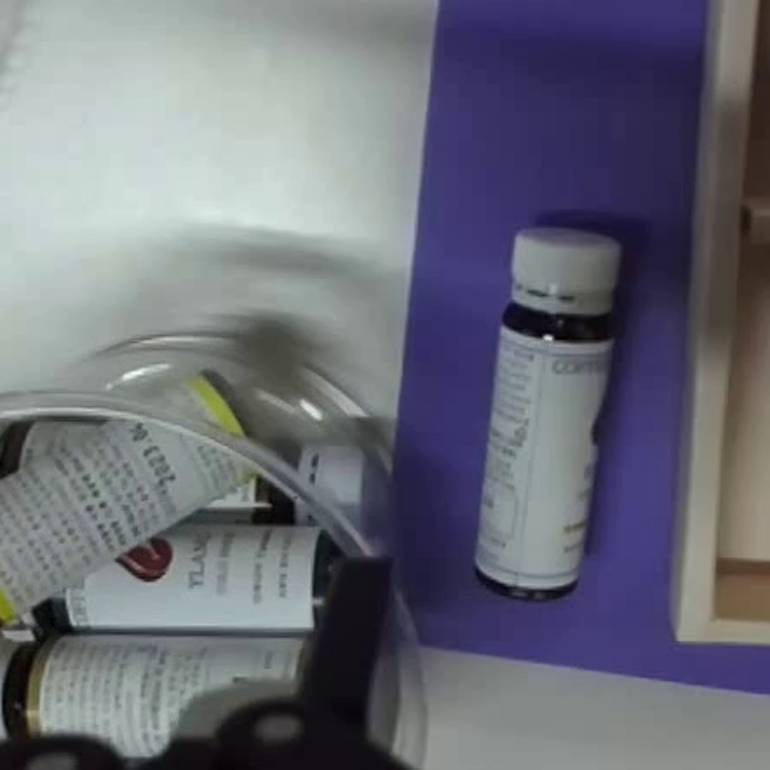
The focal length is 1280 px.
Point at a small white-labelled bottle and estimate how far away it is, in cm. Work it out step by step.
Position in the image: (558, 340)
Opposite edges: (521, 599), (571, 229)
Apparent size = √((571 − 521)² + (599 − 229)²) = 373 px
Physical size ≈ 7.9 cm
Distance = focal length × physical size / apparent size = 1280 × 7.9 / 373 = 27.1 cm
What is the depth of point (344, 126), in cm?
26.6
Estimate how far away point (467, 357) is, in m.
0.28
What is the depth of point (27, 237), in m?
0.28
